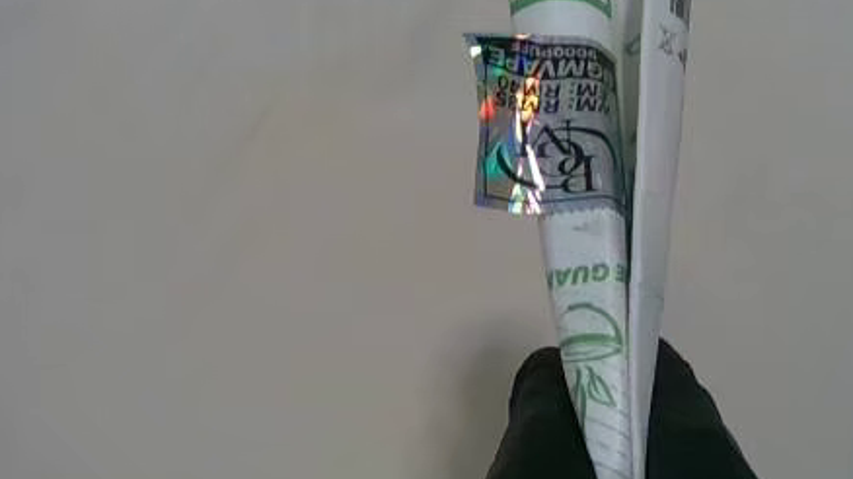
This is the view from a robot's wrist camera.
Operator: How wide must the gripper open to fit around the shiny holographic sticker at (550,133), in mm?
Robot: 15
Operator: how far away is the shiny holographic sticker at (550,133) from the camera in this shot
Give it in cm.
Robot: 8.3
